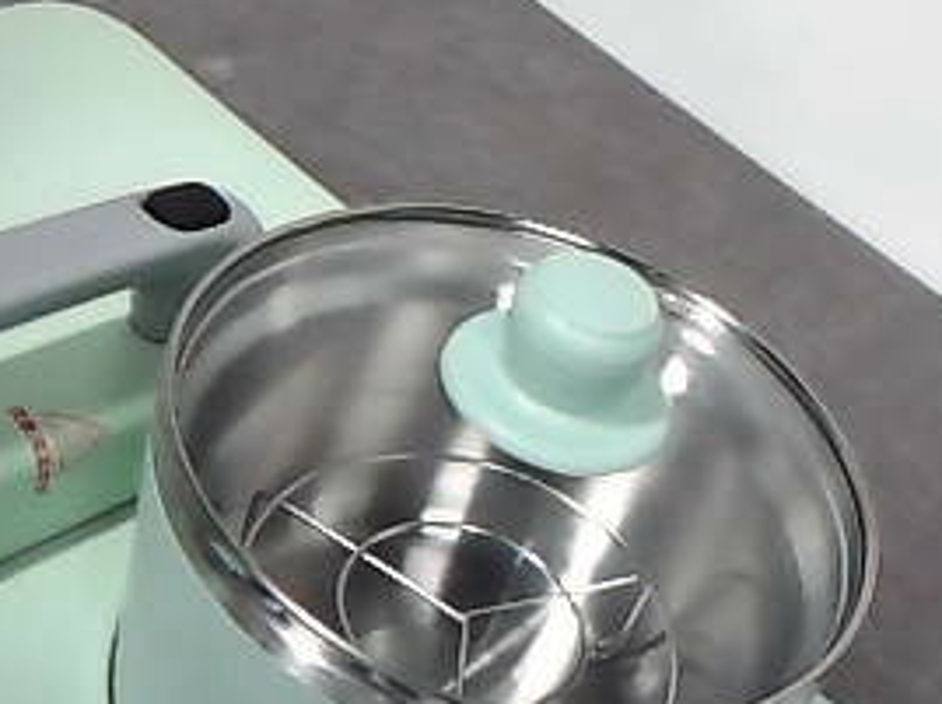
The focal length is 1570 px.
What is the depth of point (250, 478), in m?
0.356
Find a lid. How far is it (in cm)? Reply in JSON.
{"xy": [558, 565], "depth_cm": 39.8}
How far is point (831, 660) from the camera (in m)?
0.316
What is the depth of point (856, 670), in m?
0.537
